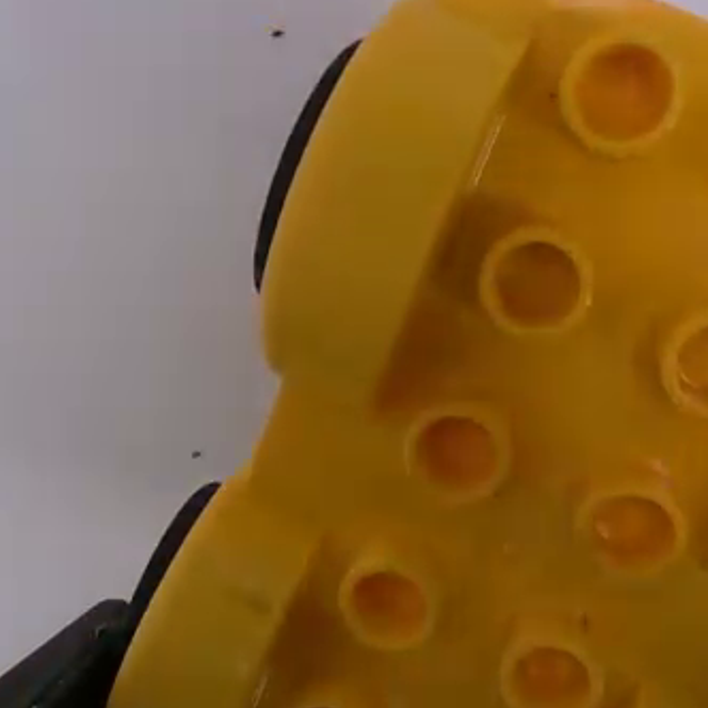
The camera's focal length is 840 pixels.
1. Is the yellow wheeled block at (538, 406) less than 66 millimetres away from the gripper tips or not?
yep
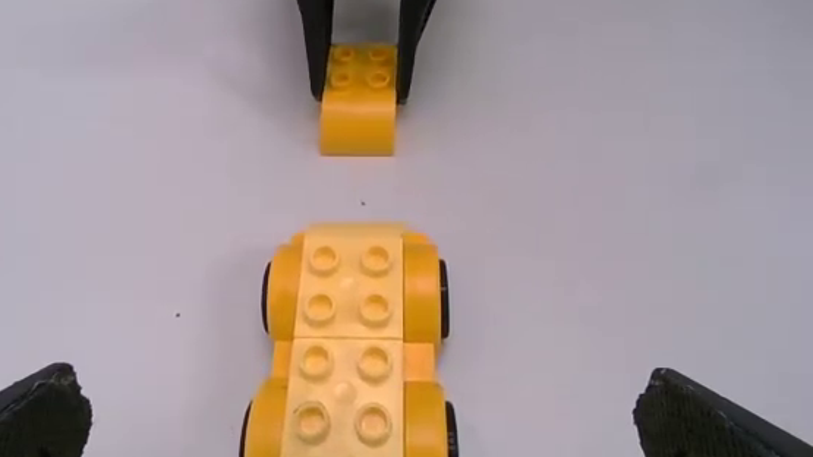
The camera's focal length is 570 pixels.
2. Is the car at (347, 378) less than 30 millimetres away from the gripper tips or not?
nope
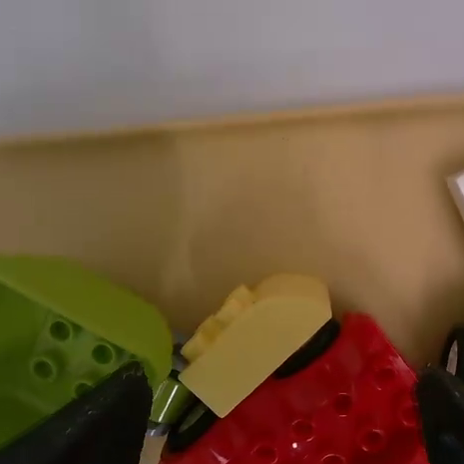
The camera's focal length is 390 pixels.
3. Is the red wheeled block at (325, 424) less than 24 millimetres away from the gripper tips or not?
nope
